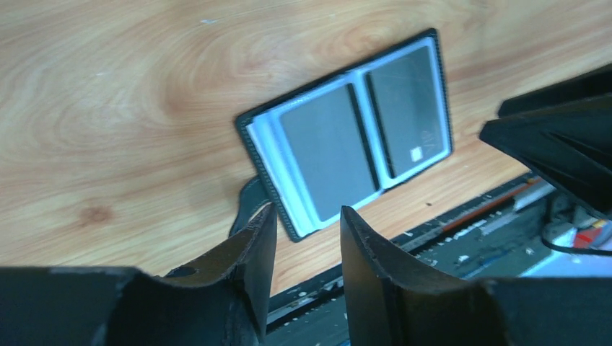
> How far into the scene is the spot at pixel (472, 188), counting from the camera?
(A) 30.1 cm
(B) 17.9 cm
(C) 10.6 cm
(A) 30.1 cm
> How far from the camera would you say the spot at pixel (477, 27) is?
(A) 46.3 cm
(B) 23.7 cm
(B) 23.7 cm
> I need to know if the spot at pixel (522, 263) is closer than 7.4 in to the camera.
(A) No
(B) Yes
(A) No
